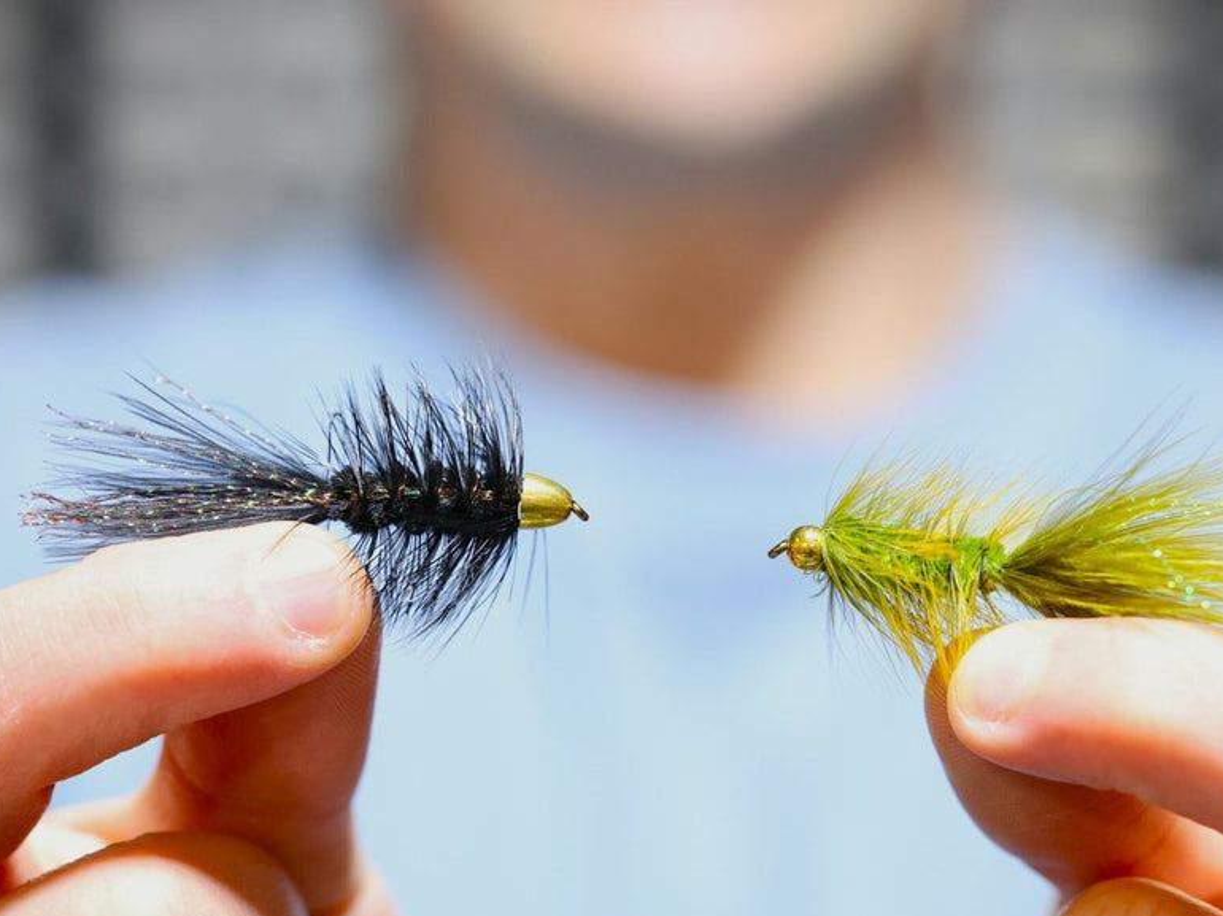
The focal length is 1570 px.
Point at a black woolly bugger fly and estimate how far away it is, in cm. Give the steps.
Pixel: (364, 481)
Edge pixels: (59, 470), (583, 513)
Size in the image = √((583 − 59)² + (513 − 470)²) = 526 px
Real size ≈ 6.0 cm
Distance from the camera = focal length × real size ÷ size in the image = 1570 × 6.0 ÷ 526 = 17.9 cm
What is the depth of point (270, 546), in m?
0.153
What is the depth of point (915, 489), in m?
0.184
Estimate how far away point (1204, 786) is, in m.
0.147
